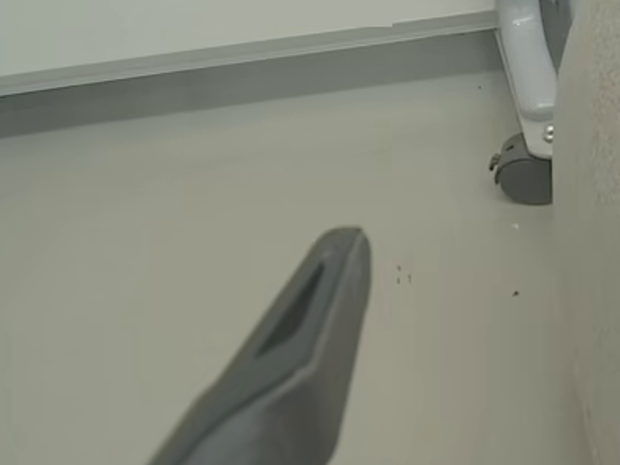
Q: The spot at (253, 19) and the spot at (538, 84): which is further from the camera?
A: the spot at (253, 19)
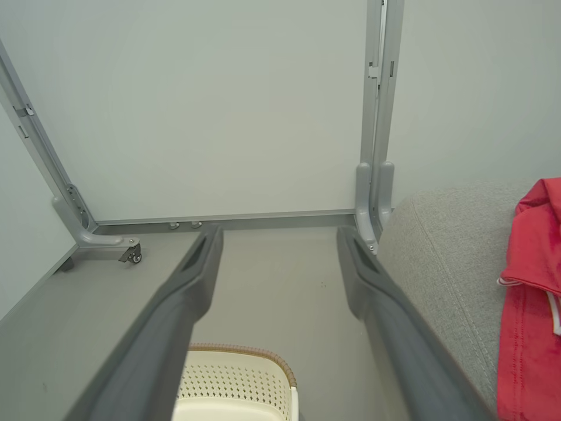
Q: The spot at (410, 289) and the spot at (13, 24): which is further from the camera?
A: the spot at (13, 24)
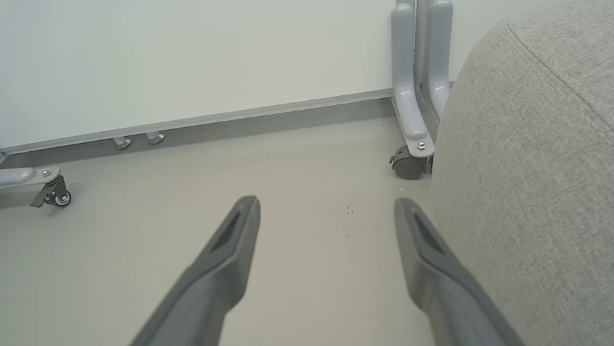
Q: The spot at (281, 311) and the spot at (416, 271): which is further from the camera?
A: the spot at (281, 311)
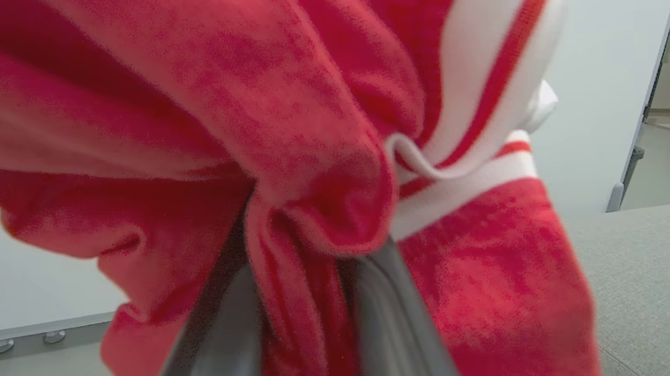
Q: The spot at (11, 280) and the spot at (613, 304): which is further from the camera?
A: the spot at (11, 280)
